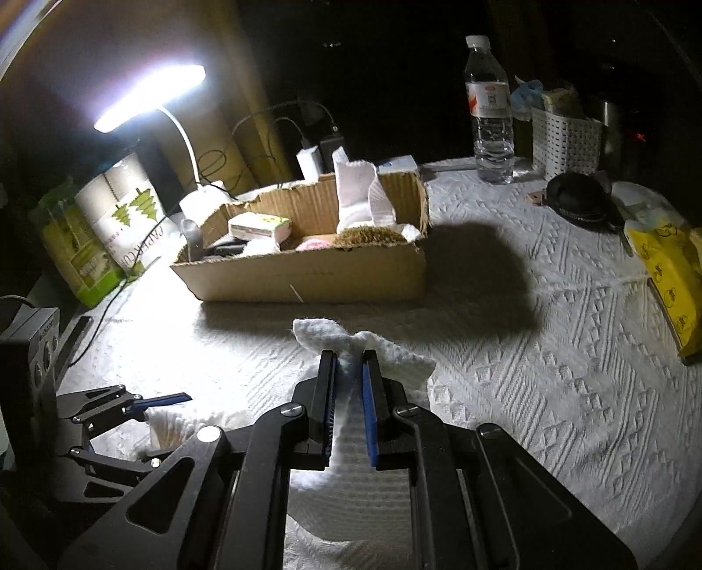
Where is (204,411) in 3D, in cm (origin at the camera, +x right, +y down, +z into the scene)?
(-10.2, 8.9, 15.8)

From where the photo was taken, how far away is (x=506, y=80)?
23.0cm

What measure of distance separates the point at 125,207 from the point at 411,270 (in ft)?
1.55

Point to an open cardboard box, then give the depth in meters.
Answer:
[308,276], 0.213 meters

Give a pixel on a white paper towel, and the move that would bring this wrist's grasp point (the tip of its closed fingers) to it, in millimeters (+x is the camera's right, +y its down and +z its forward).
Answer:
[395,355], offset (21, -4, -8)

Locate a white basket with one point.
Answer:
(566, 140)

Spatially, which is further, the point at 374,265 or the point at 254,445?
the point at 374,265

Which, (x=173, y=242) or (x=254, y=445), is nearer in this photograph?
(x=254, y=445)

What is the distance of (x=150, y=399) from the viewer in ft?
0.51

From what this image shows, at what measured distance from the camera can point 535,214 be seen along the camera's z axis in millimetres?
266

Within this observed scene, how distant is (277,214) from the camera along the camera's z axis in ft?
1.06

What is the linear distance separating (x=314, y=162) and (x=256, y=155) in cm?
29.8

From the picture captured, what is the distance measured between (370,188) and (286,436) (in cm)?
22.5

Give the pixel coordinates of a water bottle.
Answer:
(489, 108)

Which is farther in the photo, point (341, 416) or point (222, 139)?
point (222, 139)

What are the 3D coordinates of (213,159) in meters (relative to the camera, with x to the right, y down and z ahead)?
(-0.306, -0.288, 0.510)

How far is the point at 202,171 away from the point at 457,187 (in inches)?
20.89

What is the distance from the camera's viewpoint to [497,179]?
334 millimetres

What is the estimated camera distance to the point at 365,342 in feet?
0.38

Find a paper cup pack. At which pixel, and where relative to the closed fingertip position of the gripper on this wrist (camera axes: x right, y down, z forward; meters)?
[127,219], offset (-0.389, -0.154, 0.216)

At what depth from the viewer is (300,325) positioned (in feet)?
0.40

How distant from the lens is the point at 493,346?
0.570ft
